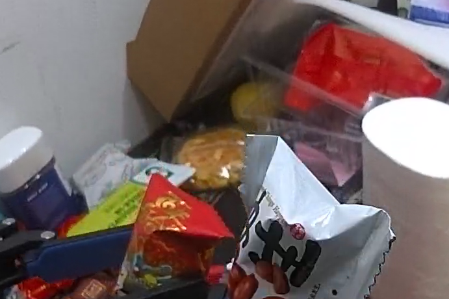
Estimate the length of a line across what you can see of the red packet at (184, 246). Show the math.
True size: about 3.1 cm
Edges: (133, 230), (212, 255)
Apparent size = sqrt((212 - 133)^2 + (255 - 230)^2) = 83 px
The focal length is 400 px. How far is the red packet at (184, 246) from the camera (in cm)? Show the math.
Distance from the camera = focal length * true size / apparent size = 400 * 3.1 / 83 = 14.9 cm
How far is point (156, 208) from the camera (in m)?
0.146
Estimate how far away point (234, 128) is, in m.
0.430
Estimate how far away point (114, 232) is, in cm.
16.6
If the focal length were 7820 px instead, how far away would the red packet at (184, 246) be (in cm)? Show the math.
Distance from the camera = focal length * true size / apparent size = 7820 * 3.1 / 83 = 292.1 cm
